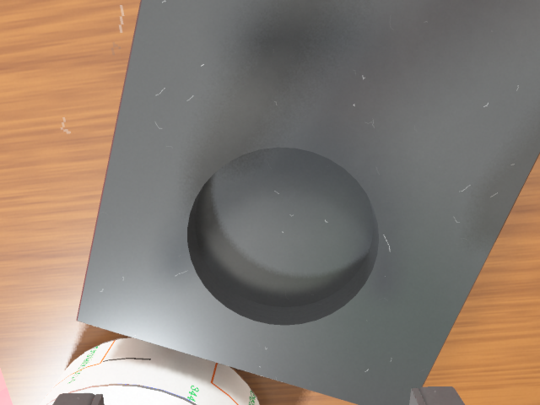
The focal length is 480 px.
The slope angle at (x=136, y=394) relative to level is 45 deg.
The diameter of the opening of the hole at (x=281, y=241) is 2.0 inches.
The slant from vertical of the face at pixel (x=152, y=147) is 90 deg.
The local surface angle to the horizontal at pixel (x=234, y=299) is 90 deg.
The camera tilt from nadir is 18 deg.
